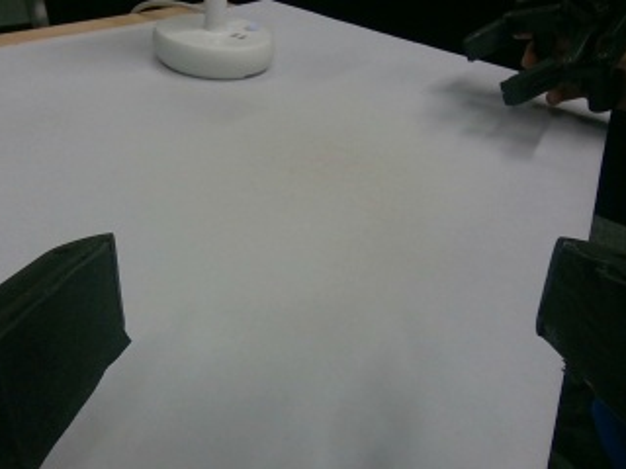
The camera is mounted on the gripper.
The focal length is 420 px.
[request] How far away from the viewer does point <357, 442> sit? Reply in plain English.
[reply] Looks like 6.0 inches.
[request] For this photo, is point <81, 438> or point <535, 127> closer to the camera? Reply in plain English.
[reply] Point <81, 438> is nearer.
[request] which one is more distant point <308, 374> or point <96, 188>
Reply in plain English.
[reply] Point <96, 188> is further.
[request] Would you say point <175, 419> sits under 4 inches away from the camera? Return a boolean.
[reply] False
[request] What's the depth to point <157, 362>? Reply in plain English.
[reply] That's 6.4 inches.
